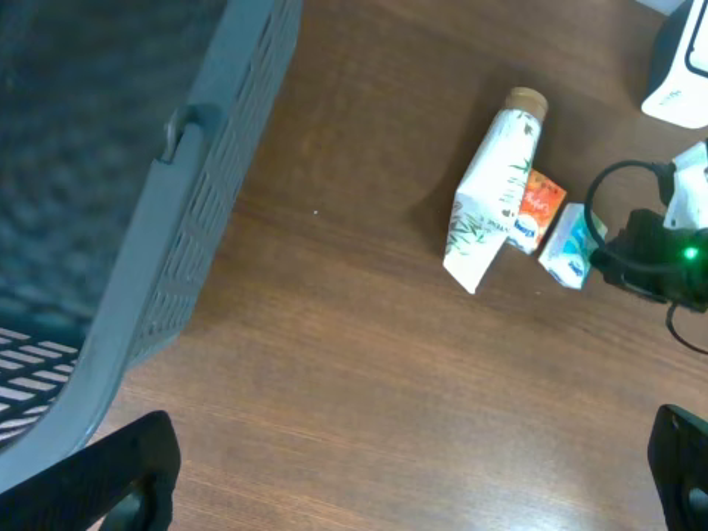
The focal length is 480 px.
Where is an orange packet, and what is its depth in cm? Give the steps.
Location: (542, 201)
Edges: (524, 251), (549, 178)
Size in the image = √((549 - 524)² + (251 - 178)²) = 77 px
Actual size ≈ 8.2 cm
Depth = focal length × actual size / size in the image = 480 × 8.2 / 77 = 51.1 cm
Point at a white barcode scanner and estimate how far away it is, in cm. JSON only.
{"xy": [705, 42], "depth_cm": 51.0}
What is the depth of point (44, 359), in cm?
35.0
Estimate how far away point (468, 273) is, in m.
0.46
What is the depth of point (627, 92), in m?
0.57
